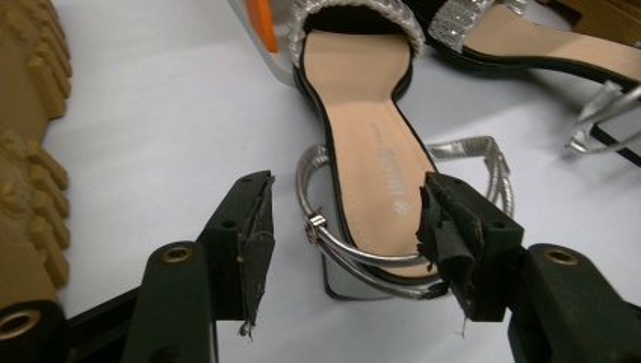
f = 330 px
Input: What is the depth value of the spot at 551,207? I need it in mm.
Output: 216 mm.
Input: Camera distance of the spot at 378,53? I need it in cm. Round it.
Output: 24 cm.
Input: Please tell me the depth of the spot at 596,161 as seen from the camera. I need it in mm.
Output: 245 mm.
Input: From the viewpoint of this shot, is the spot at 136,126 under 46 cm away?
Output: Yep.
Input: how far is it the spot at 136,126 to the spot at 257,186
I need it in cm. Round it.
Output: 15 cm.
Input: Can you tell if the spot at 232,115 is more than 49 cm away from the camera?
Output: Nope.
